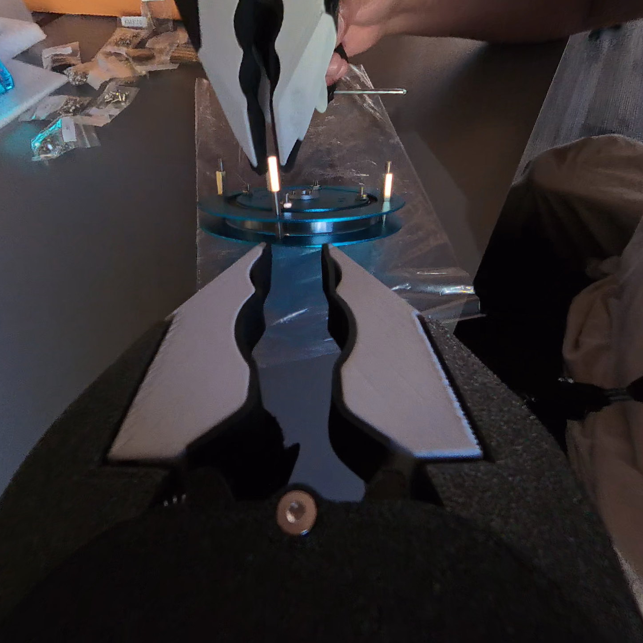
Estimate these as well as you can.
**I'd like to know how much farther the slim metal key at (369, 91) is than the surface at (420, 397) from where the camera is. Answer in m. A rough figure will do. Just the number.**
0.24

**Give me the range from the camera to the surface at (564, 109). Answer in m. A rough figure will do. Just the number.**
1.43

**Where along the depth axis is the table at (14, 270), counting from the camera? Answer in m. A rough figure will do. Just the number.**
0.24

